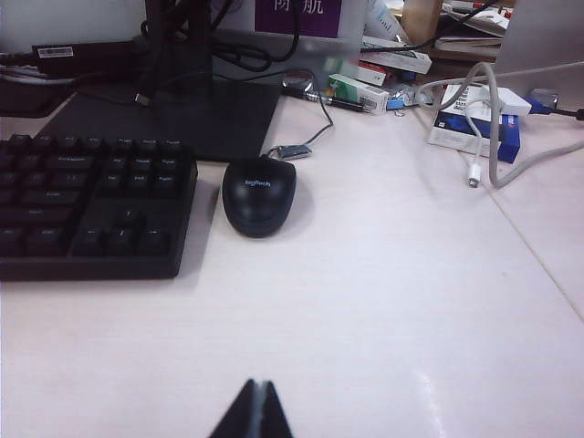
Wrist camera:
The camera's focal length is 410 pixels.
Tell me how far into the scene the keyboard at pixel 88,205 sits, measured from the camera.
29.9 cm
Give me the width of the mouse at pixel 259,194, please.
6.0 cm
